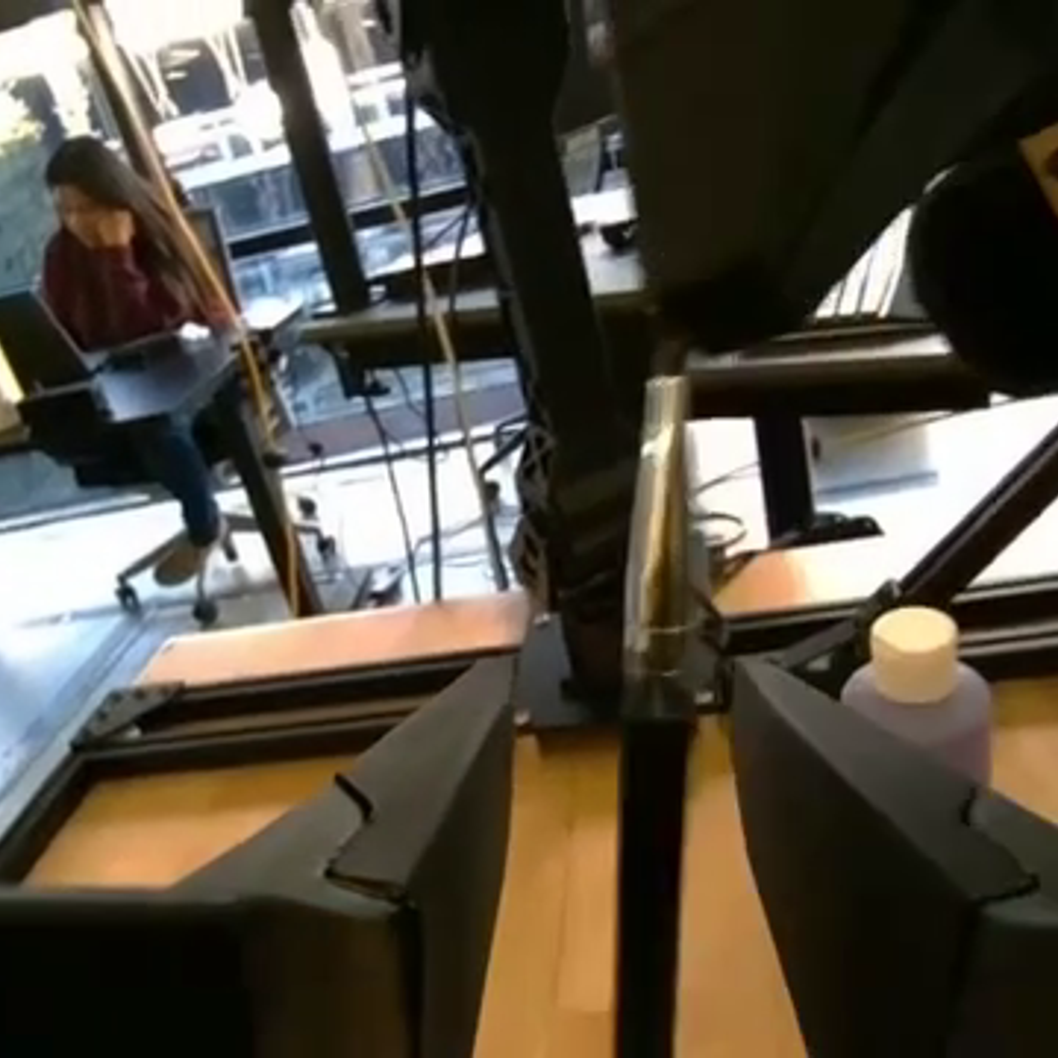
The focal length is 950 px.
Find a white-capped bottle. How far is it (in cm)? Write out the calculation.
Pixel: (918, 692)
Edge pixels: (870, 645), (992, 716)
Span in pixels = √((992 − 870)² + (716 − 645)²) = 141 px
Actual span ≈ 4.8 cm
Depth = focal length × actual span / span in pixels = 950 × 4.8 / 141 = 32.3 cm
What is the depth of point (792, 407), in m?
0.853
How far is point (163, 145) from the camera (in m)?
3.049
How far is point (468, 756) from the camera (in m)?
0.079
